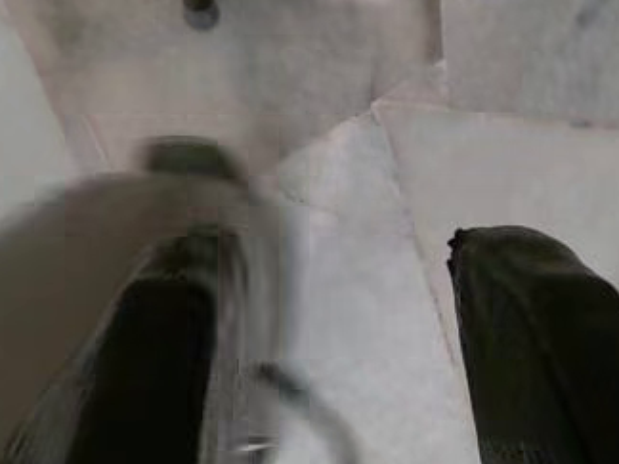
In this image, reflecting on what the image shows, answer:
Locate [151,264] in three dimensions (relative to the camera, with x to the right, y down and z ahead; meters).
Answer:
(-0.017, 0.003, 0.083)

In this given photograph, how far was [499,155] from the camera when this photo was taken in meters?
0.638

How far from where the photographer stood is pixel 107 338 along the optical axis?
71mm

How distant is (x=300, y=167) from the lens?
0.630 meters

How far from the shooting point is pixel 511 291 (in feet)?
0.256

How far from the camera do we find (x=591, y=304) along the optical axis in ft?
0.240

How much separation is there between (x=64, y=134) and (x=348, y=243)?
24.6 cm

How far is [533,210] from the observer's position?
64.6 cm

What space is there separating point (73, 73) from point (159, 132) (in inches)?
3.24

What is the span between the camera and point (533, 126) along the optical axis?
0.637 metres

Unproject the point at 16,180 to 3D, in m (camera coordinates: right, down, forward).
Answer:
(-0.235, -0.041, 0.613)

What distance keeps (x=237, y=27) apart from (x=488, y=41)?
0.671ft

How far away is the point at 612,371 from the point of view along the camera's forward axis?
0.065 m

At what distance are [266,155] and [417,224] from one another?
137mm

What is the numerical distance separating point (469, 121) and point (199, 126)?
220 mm

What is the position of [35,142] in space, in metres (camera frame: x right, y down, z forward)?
(-0.219, -0.072, 0.611)

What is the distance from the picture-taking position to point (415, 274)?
64.6cm

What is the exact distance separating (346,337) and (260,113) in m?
0.199
